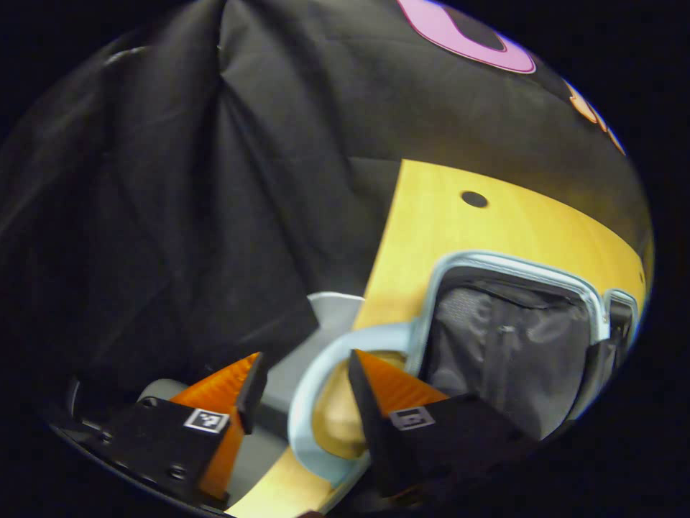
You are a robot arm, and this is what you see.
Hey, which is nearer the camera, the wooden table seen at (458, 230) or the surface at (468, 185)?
That's the wooden table seen at (458, 230).

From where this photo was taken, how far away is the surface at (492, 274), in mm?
That's 180 mm.

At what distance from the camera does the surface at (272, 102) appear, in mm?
About 369 mm from the camera.

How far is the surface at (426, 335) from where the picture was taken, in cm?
Around 14.3 cm.

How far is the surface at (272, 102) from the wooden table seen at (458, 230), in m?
Best guess: 0.460 m.

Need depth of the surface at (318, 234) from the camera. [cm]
68.1 cm or so.

